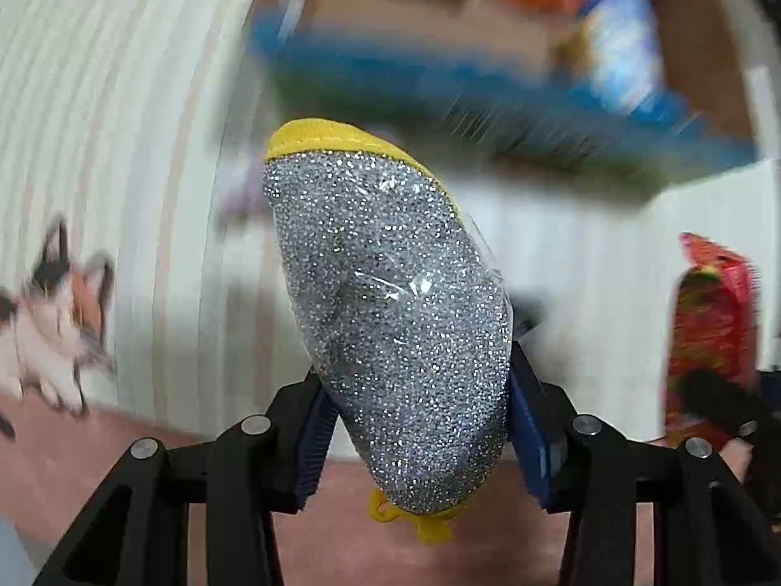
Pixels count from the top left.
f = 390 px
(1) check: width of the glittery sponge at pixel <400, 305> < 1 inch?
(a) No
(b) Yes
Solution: (a) No
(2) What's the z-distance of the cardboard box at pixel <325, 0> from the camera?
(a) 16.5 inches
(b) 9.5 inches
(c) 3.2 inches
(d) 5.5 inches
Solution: (b) 9.5 inches
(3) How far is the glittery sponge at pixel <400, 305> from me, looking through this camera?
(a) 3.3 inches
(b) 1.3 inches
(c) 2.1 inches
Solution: (a) 3.3 inches
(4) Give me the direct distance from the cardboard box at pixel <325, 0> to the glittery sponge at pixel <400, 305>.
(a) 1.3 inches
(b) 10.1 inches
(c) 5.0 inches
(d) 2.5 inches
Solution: (b) 10.1 inches
